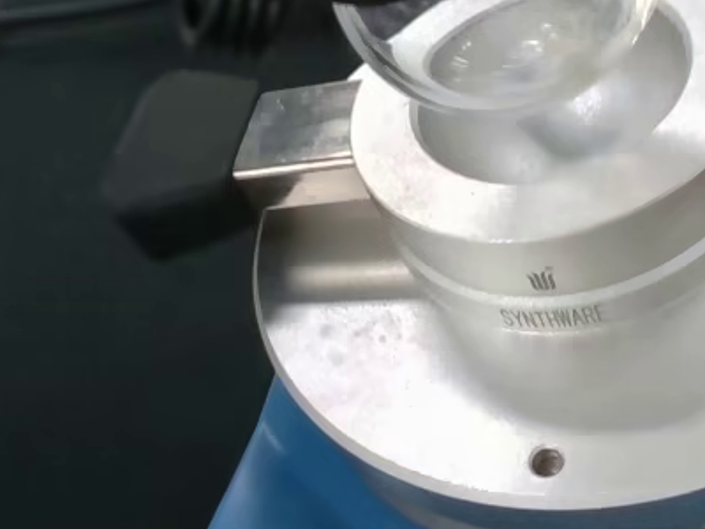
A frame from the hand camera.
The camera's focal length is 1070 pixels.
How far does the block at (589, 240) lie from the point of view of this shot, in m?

roughly 0.177 metres

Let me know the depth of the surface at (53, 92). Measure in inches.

roughly 18.9 inches

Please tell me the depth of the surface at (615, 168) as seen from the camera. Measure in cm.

roughly 17.9 centimetres

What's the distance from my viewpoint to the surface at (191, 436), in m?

roughly 0.330 metres

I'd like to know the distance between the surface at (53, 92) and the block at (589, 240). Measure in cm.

roughly 35.5 centimetres

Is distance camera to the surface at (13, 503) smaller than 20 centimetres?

no

